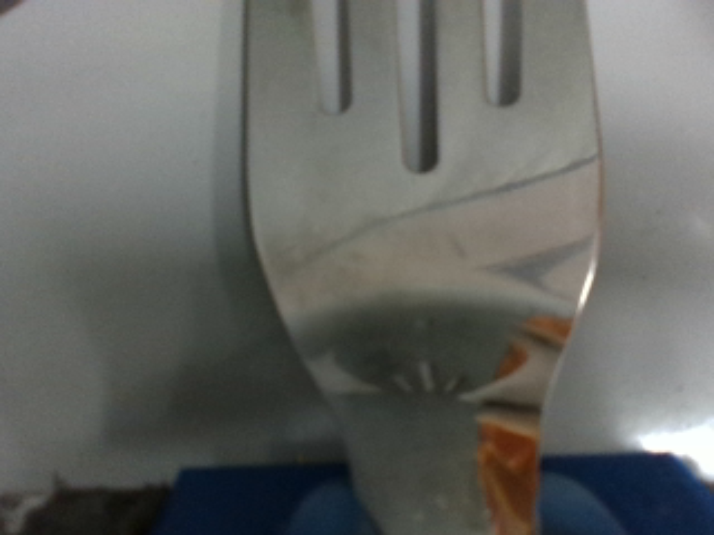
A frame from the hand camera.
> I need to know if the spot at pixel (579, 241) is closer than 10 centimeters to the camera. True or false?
true
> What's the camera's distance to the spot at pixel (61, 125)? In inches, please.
3.6 inches
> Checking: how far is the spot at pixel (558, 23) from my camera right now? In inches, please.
3.4 inches
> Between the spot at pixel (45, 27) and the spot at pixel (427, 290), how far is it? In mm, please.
63 millimeters
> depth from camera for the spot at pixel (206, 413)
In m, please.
0.083 meters
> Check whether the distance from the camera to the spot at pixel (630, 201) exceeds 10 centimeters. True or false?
false
